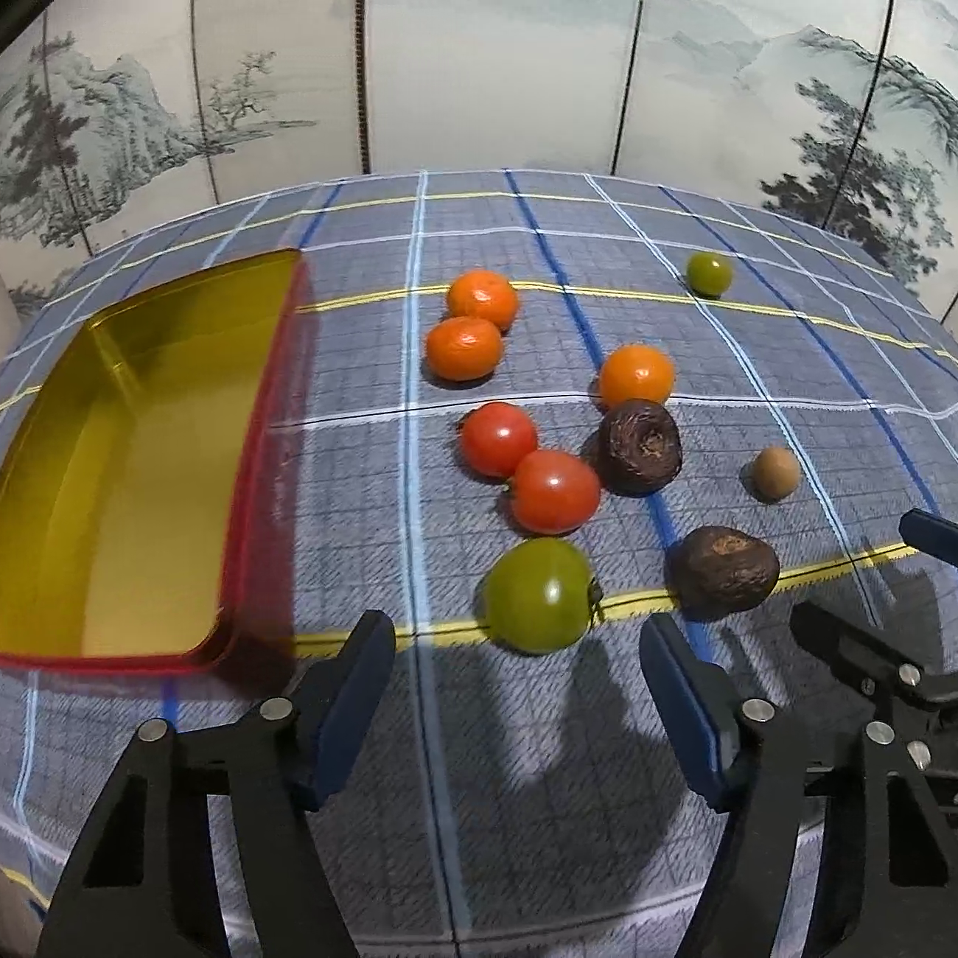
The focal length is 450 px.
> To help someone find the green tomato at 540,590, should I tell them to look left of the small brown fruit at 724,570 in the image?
Yes
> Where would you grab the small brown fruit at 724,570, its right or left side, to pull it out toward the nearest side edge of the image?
Right
